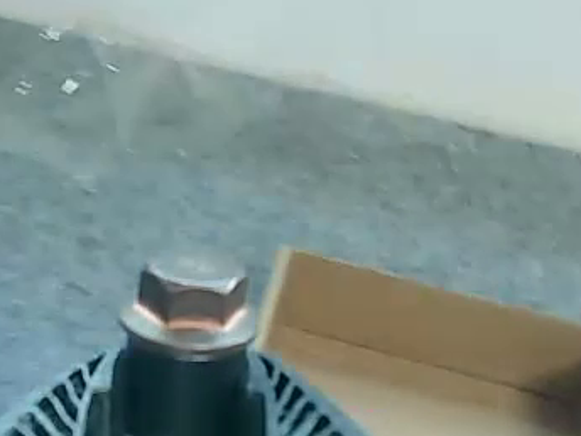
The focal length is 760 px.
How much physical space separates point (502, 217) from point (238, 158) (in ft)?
0.50

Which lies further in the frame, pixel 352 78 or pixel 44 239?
pixel 352 78

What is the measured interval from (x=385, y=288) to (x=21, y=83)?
267 millimetres

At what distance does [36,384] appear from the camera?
30.8cm

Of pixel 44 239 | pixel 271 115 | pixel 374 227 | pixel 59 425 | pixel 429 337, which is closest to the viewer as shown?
pixel 59 425

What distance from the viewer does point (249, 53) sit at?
497 millimetres

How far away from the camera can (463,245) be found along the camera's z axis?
1.370 ft

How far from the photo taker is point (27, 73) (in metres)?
0.46

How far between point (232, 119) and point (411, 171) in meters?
0.11

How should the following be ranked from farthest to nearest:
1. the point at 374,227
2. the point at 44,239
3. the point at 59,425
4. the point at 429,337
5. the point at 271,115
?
the point at 271,115, the point at 374,227, the point at 44,239, the point at 429,337, the point at 59,425

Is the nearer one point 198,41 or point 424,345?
point 424,345

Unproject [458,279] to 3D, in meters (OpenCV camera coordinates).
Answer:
(0.085, 0.032, 0.398)

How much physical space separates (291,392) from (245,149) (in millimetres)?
341

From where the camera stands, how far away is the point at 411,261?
403mm

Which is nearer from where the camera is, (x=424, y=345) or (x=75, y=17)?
(x=424, y=345)

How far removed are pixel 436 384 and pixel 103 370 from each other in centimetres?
25.1

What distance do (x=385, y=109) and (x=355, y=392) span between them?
22.4 cm

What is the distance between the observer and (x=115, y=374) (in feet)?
0.38

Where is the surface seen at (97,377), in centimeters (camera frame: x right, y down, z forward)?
(-2.9, 2.4, 11.4)

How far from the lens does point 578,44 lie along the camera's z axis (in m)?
0.46

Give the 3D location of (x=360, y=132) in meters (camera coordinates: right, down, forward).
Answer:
(0.043, -0.053, 0.476)

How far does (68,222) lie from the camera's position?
377mm

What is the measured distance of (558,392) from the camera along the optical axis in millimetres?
346
